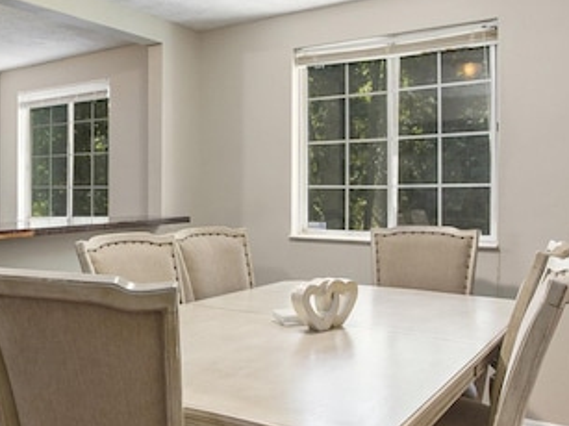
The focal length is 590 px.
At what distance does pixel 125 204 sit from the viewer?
434 cm

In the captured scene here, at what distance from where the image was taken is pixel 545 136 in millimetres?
3228

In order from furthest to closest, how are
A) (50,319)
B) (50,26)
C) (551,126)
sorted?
1. (50,26)
2. (551,126)
3. (50,319)

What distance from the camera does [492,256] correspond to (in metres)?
3.37

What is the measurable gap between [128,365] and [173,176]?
3.12 meters

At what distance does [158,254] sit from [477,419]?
1.35m

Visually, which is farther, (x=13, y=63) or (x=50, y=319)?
(x=13, y=63)

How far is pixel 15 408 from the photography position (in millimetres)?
1161

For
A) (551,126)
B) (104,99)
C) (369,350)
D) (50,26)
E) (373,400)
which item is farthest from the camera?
(104,99)

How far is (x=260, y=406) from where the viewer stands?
122 centimetres

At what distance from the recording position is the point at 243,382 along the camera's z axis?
4.51 ft

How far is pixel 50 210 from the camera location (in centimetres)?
502

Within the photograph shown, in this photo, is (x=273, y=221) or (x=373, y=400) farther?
(x=273, y=221)

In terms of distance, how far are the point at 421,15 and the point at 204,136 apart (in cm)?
164

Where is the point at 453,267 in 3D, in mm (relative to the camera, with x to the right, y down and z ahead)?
(783, 260, 2972)

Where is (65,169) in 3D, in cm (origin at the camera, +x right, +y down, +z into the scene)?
(-192, -38, 487)

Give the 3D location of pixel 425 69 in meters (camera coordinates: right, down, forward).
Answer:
(0.80, -0.85, 3.61)

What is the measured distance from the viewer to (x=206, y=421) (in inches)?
46.5

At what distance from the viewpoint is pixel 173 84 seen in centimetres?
403

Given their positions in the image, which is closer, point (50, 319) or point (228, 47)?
point (50, 319)

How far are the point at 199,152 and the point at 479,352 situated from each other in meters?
2.87

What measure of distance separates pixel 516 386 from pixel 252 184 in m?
2.94

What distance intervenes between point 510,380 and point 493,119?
246 cm
